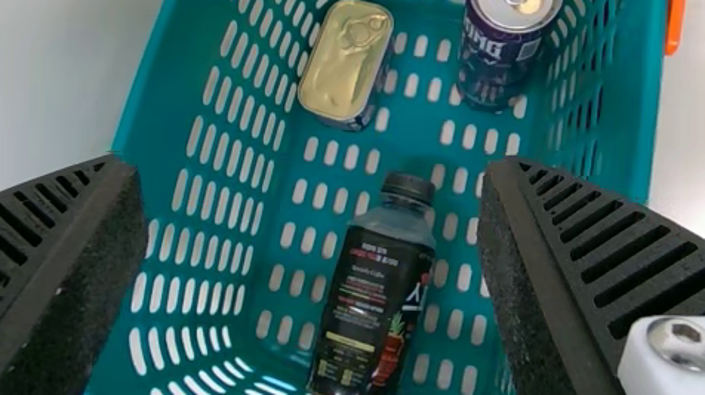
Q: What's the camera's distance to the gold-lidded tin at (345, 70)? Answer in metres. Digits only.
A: 0.461
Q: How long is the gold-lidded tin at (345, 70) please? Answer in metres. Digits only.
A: 0.107
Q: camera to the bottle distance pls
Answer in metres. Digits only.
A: 0.394
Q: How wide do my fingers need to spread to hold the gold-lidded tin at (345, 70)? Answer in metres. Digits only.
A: 0.061
